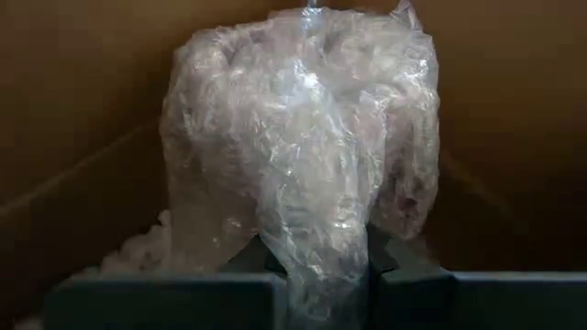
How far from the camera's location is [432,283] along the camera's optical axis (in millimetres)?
39

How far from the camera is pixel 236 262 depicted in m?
0.062

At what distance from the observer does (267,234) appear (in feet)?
0.221

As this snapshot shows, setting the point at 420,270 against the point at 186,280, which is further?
the point at 420,270

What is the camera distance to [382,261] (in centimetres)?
6.3

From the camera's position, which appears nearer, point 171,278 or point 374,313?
point 171,278

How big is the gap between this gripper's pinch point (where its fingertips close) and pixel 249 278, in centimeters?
7.7

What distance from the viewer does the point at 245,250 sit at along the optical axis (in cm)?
6.7

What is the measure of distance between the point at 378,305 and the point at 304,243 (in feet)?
0.061

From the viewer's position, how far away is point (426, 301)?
0.133ft

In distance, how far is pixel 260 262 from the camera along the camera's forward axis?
6.2 centimetres

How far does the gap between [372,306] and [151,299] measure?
0.044m

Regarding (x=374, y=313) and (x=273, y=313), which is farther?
(x=374, y=313)

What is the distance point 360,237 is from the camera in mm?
65

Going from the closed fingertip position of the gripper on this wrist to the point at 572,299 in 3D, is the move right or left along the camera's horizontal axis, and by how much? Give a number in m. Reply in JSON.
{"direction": "right", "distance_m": 0.022}

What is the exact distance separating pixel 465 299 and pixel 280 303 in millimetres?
23

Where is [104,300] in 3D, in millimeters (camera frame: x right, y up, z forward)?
(-22, -15, 34)

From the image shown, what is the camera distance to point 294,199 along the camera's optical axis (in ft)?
0.227

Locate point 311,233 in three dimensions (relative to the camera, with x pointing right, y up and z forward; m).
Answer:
(0.004, -0.014, 0.064)

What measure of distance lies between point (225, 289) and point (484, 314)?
3.1 cm

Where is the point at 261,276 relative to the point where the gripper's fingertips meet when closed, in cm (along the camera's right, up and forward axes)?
(-1.4, 0.5, -7.3)

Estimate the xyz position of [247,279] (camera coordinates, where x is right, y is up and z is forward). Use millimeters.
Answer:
(-5, -13, 34)
